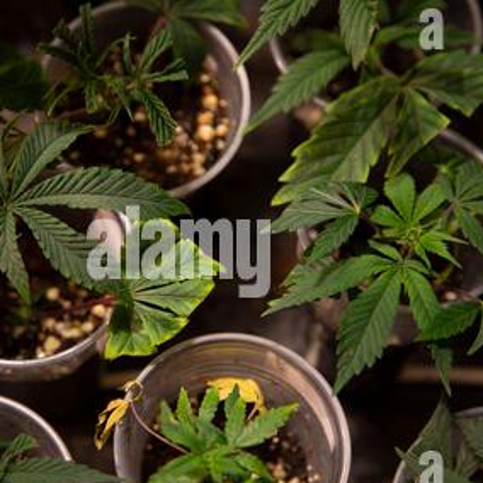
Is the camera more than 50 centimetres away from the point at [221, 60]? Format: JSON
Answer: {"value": true}
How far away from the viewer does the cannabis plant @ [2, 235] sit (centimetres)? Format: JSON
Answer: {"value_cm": 52.7}
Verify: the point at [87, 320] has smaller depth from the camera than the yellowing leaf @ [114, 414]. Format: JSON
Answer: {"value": false}
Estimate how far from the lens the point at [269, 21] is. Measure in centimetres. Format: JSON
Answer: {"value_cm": 52.2}
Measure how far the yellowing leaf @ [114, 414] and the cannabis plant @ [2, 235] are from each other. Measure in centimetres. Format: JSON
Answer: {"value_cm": 8.4}
